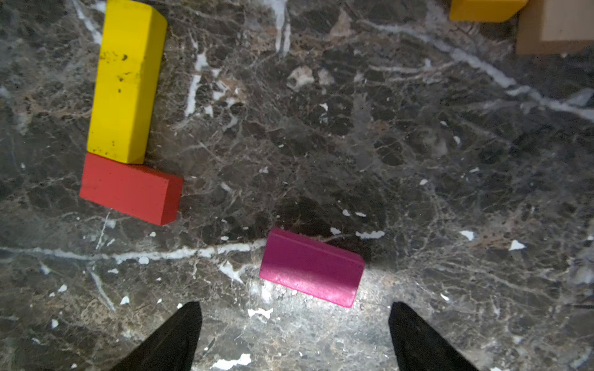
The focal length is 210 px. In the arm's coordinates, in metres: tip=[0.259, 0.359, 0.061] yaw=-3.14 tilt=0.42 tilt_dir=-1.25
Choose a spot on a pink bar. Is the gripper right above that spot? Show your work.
Pink bar: pixel (311, 266)
Where the gripper would land: (302, 276)
Offset right in the image ≈ 0.006 m
Offset up in the image ≈ 0.006 m
Image right, in the arm's axes = (cos(yaw), sin(yaw)) = (cos(-3.14), sin(-3.14)) = (-1.000, -0.002)
Image up, in the arm's axes = (-sin(yaw), cos(yaw)) = (0.002, -1.000)
Move = offset right * image right + offset up * image up = 0.006 * (-1.000, -0.002) + 0.006 * (0.002, -1.000) = (-0.006, -0.006) m
New position = tip + move = (0.259, 0.359) + (-0.006, -0.006) = (0.253, 0.353) m
Distance to move = sqrt((-0.006)^2 + (-0.006)^2) = 0.008 m
Lined up (within 0.02 m)? 0.008 < 0.02, so yes
